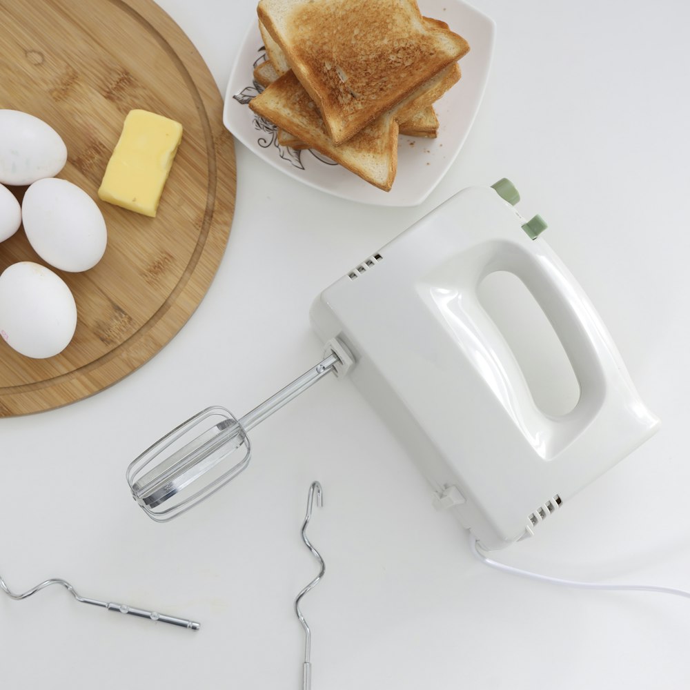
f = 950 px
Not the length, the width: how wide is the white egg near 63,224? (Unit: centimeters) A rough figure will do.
4 cm.
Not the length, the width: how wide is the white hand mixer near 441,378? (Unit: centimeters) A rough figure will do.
18 cm.
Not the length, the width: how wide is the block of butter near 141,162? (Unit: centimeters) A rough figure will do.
4 cm.
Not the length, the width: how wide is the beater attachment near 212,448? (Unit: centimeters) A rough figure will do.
4 cm.
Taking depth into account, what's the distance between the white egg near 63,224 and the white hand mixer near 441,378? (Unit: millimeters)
230 mm.
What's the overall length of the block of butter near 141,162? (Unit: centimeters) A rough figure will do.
6 cm.
